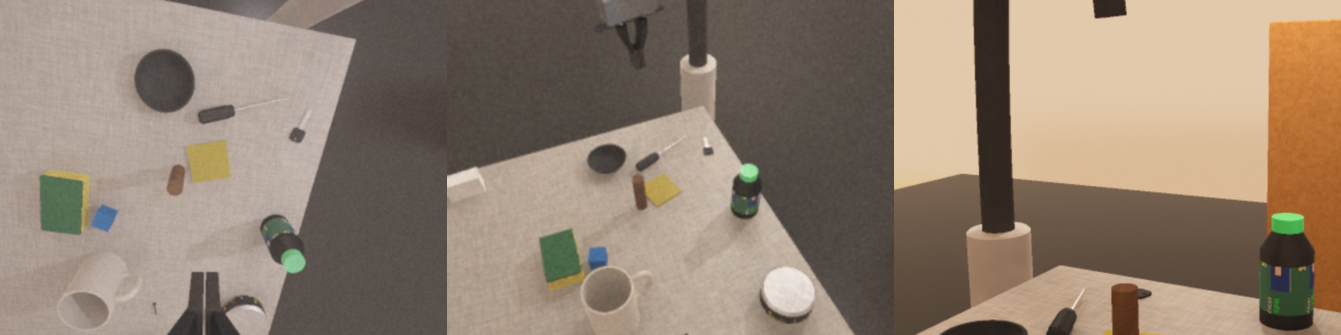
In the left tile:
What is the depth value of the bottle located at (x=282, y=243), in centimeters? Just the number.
39.9
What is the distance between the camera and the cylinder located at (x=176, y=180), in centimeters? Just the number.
36.0
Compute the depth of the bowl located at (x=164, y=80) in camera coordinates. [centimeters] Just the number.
39.6
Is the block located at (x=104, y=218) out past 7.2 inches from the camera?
yes
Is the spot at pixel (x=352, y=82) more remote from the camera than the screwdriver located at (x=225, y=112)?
yes
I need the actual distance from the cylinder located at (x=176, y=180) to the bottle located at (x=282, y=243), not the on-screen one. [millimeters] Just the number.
179
